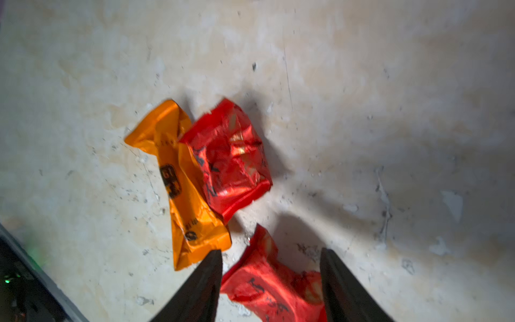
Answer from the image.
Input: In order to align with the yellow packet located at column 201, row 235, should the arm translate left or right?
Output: Left.
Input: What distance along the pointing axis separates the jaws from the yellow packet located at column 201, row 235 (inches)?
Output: 1.7 inches.
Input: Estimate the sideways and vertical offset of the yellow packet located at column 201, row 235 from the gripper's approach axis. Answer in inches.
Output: Left: 2.1 inches; down: 1.3 inches.
